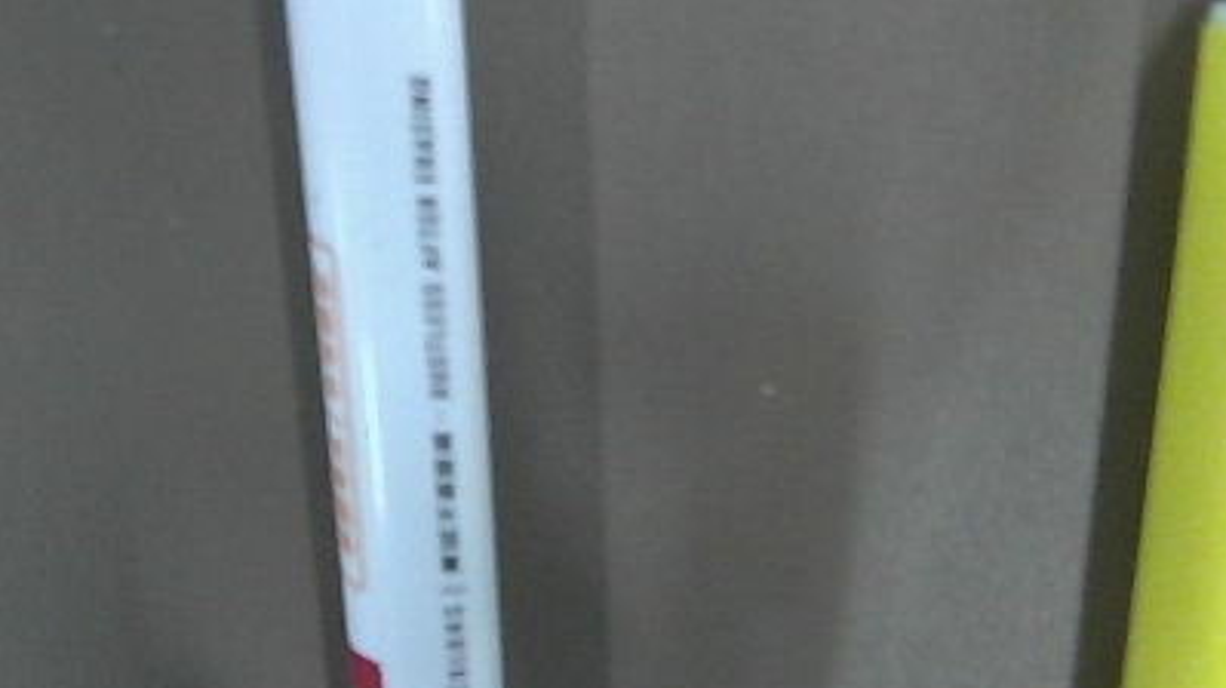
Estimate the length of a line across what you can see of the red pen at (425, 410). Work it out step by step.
True size ≈ 1.5 cm
Edge pixels: (327, 419), (486, 406)
Apparent size = √((486 - 327)² + (419 - 406)²) = 160 px
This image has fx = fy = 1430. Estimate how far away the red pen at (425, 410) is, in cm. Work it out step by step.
Depth = focal length × true size / apparent size = 1430 × 1.5 / 160 = 13.4 cm
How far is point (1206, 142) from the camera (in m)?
0.124
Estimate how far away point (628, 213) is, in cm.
13.7
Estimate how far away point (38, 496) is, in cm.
15.0
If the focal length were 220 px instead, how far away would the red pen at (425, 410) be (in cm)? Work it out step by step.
Depth = focal length × true size / apparent size = 220 × 1.5 / 160 = 2.1 cm
